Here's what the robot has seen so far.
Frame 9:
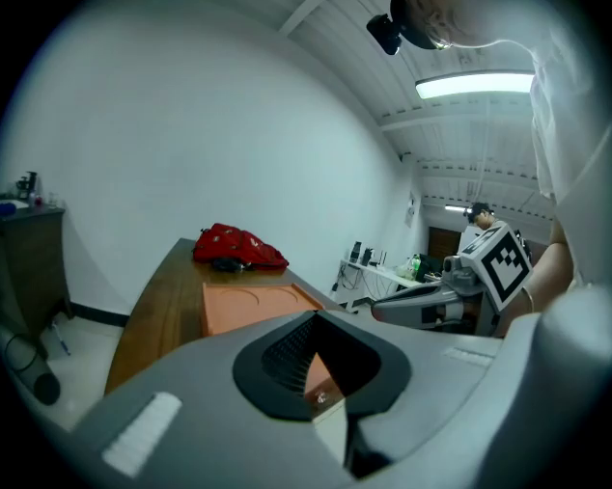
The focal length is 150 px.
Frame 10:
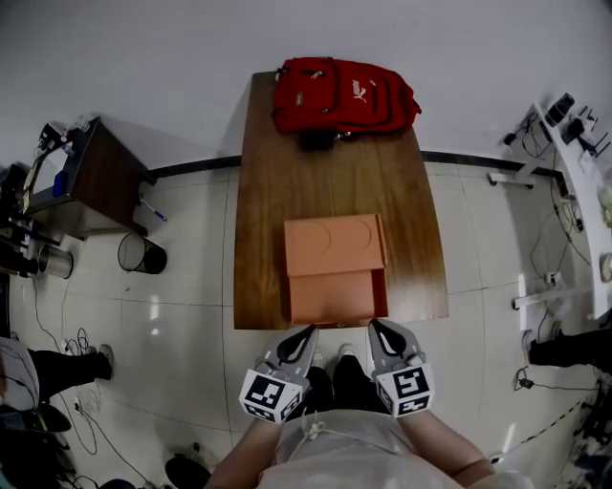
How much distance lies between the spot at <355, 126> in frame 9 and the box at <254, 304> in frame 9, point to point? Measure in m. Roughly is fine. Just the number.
1.9

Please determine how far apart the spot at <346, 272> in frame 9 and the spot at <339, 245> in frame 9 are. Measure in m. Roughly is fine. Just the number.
0.4

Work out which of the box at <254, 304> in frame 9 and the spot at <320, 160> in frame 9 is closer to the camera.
box at <254, 304> in frame 9

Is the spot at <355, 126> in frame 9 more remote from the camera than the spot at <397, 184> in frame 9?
No

